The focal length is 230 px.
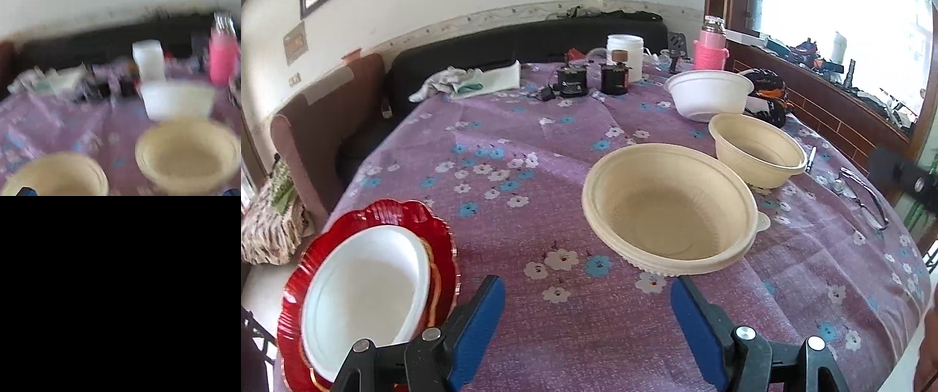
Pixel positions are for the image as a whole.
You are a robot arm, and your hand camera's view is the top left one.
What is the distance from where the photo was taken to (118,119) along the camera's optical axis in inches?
19.24

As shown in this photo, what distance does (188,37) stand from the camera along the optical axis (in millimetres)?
1552

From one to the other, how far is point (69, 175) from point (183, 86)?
0.221 m

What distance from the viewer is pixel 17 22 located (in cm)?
191.7

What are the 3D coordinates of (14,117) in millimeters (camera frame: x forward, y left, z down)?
(598, 306, 51)

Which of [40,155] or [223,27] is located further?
[223,27]

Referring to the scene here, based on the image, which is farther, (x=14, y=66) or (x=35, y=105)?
(x=14, y=66)

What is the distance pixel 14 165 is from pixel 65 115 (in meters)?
0.194

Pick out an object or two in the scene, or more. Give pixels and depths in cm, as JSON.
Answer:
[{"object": "white bowl", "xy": [178, 96], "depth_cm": 35.5}, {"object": "smaller cream bowl", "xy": [187, 156], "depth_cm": 33.5}]

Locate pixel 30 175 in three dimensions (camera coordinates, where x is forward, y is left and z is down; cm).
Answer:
(29.6, 13.2, 11.0)

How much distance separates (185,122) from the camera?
352 millimetres

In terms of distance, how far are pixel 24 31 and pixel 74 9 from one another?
1.766ft

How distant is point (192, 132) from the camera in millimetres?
348

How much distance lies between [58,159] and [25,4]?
6.507ft

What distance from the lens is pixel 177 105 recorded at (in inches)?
14.25

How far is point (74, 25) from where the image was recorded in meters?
1.882

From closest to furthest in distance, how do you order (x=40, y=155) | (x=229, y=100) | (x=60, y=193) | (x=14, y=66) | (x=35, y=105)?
(x=60, y=193) → (x=40, y=155) → (x=229, y=100) → (x=35, y=105) → (x=14, y=66)

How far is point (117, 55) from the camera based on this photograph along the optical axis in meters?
1.665
